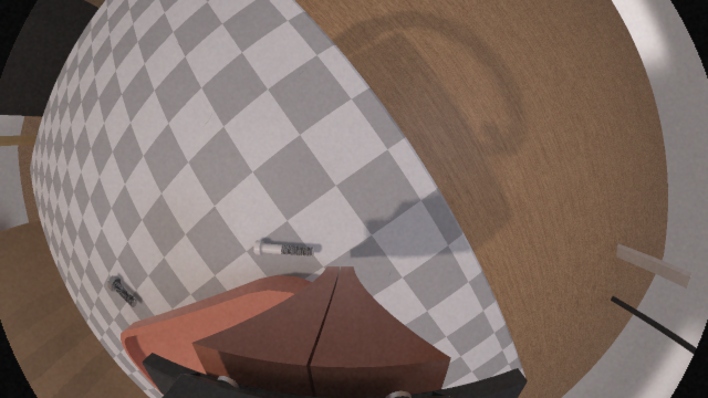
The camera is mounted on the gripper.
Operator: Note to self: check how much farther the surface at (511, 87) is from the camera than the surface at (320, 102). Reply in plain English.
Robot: By about 0.845m.
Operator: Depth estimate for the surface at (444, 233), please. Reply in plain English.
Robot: The depth is 0.143m.
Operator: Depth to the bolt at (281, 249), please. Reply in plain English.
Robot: Looks like 0.134m.
